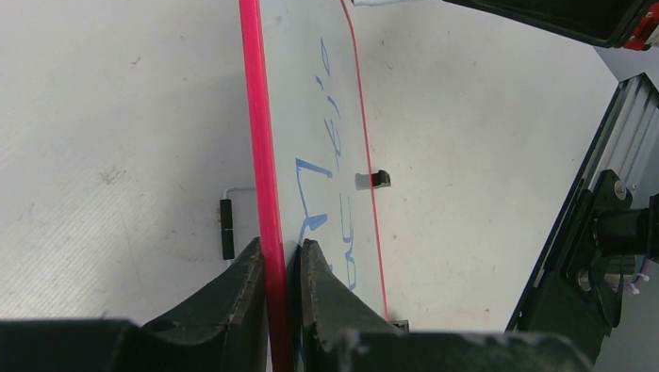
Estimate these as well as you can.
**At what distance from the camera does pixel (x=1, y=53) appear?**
roughly 297 mm

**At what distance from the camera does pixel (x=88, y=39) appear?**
roughly 328 mm

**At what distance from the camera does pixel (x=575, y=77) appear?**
roughly 636 mm

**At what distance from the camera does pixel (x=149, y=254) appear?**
roughly 325 mm

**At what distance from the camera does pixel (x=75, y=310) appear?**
roughly 294 mm

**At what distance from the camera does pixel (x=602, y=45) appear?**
roughly 197 mm

